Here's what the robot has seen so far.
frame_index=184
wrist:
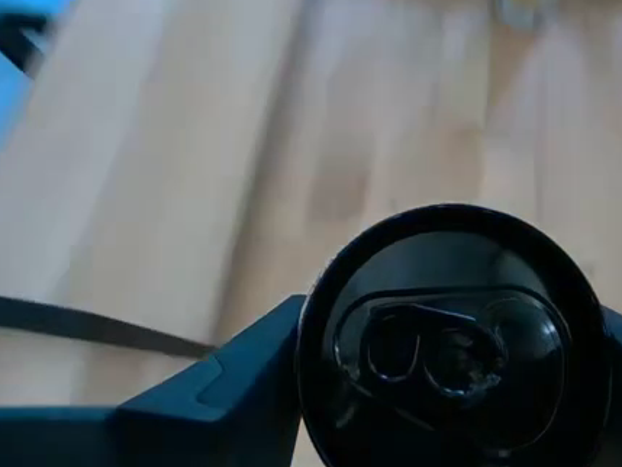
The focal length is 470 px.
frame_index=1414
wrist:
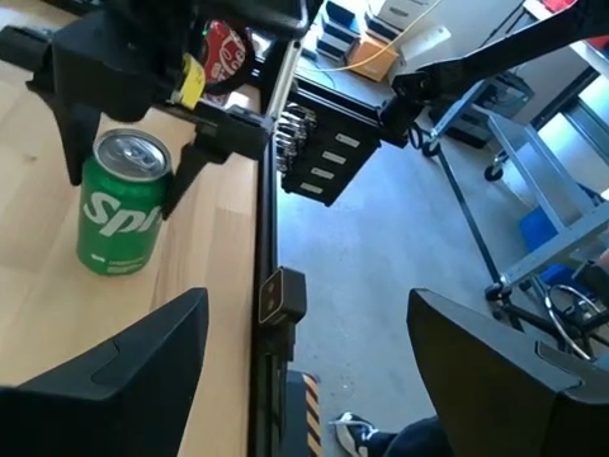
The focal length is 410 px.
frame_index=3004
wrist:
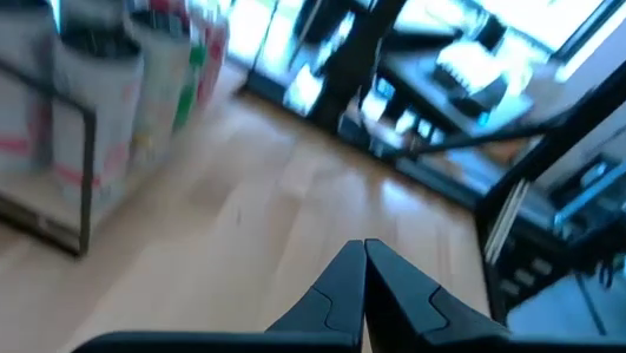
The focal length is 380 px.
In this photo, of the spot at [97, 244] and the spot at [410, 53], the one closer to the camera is the spot at [97, 244].
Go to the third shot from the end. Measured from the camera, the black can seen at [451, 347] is 7.8 centimetres away.
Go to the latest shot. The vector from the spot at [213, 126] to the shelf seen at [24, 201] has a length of 28.9 centimetres.
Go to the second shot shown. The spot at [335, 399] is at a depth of 135.0 centimetres.
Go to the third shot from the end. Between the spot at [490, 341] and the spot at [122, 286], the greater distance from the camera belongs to the spot at [122, 286].
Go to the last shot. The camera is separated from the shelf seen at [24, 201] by 33.5 centimetres.
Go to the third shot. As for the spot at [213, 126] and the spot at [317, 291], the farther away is the spot at [213, 126].
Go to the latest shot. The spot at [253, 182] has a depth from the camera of 54.2 centimetres.
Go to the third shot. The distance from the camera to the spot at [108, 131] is 30.2 centimetres.
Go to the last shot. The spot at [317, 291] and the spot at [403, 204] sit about 61.5 centimetres from each other.
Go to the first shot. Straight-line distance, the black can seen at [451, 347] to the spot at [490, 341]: 0.7 centimetres.
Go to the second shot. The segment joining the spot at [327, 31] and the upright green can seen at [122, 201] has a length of 322.9 centimetres.
